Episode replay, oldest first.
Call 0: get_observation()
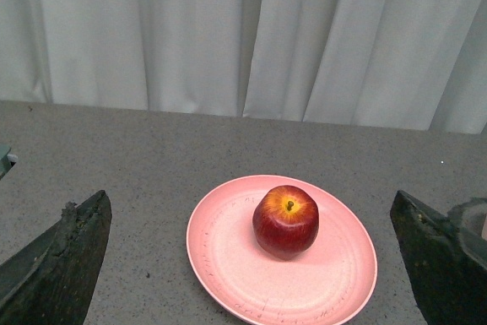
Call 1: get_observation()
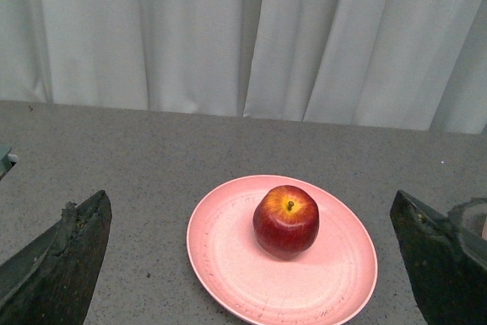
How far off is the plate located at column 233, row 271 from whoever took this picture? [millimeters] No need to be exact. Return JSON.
{"estimate_mm": 395}
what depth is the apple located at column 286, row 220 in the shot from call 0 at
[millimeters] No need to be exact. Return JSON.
{"estimate_mm": 379}
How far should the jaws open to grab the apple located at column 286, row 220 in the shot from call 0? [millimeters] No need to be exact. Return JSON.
{"estimate_mm": 73}
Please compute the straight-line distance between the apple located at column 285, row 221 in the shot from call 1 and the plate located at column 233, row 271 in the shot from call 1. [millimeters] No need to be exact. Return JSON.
{"estimate_mm": 86}
